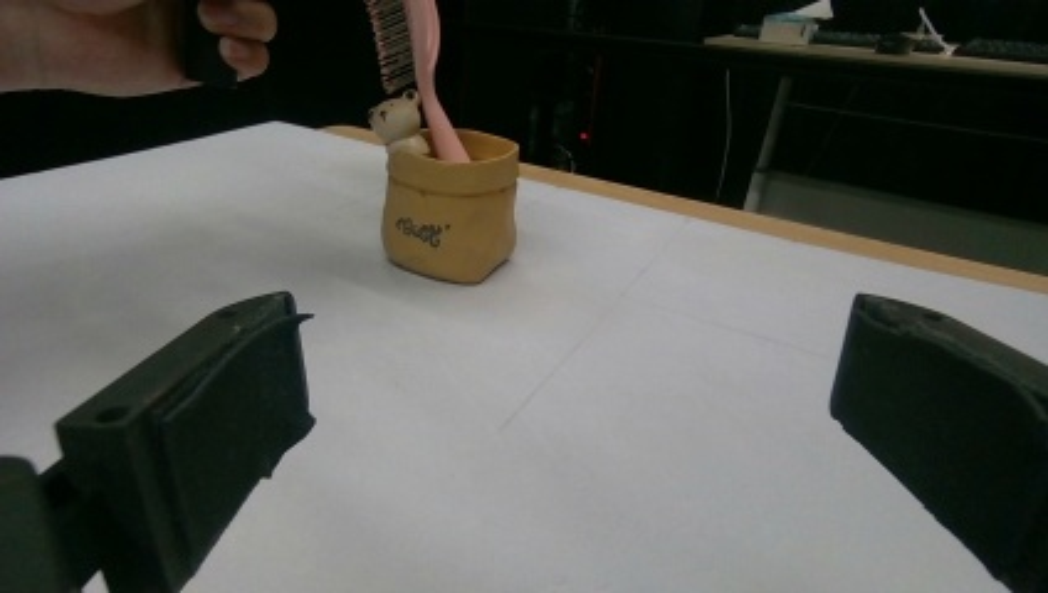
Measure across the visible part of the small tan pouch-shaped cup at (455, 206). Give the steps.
Actual span ≈ 7.5 cm
Edges: (387, 204), (513, 209)
Span in the image = √((513 - 387)² + (209 - 204)²) = 126 px
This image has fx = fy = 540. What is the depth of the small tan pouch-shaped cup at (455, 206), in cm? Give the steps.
Depth = focal length · actual span / span in the image = 540 · 7.5 / 126 = 32.1 cm
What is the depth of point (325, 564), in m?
0.168
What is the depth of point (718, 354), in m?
0.274
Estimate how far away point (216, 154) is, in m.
0.530
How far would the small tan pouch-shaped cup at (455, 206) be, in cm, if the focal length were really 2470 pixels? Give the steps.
Depth = focal length · actual span / span in the image = 2470 · 7.5 / 126 = 147.0 cm
